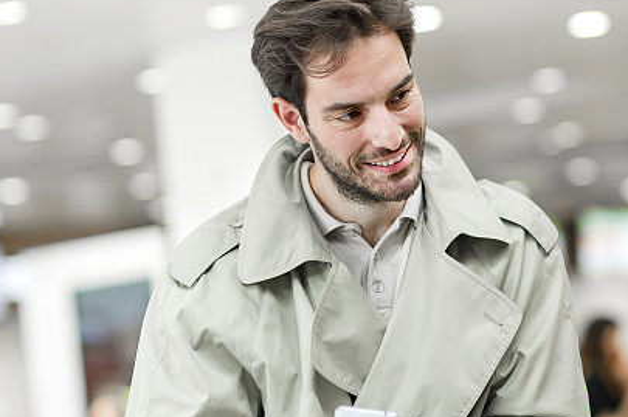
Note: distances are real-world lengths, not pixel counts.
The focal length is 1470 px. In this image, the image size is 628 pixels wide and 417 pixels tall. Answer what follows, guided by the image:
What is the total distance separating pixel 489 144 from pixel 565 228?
5.55 m

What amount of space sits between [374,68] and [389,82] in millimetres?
32

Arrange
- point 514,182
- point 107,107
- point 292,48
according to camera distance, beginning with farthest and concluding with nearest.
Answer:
1. point 514,182
2. point 107,107
3. point 292,48

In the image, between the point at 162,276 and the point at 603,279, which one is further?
the point at 603,279

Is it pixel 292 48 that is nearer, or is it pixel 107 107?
pixel 292 48

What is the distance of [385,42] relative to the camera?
7.46ft

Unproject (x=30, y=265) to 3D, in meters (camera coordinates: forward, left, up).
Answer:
(9.06, 1.72, -0.35)

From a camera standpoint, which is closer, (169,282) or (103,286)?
(169,282)

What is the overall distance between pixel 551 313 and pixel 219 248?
1.76 feet

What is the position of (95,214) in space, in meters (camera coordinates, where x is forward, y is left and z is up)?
(18.02, 2.64, -0.07)

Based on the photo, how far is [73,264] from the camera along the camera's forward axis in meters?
8.93

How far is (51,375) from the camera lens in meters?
8.97

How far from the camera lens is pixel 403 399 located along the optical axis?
2202 mm

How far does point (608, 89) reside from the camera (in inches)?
487

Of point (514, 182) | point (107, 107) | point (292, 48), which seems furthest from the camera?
point (514, 182)

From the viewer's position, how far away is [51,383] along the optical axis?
8.99 metres

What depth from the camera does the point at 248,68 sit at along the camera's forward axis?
8.83 meters

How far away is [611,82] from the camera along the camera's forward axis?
476 inches

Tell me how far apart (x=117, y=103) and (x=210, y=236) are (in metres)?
8.69

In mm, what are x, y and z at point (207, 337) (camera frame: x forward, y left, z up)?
(2241, 161, -194)

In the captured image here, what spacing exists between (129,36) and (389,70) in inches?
265

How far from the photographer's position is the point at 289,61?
91.8 inches

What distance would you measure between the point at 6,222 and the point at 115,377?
873cm
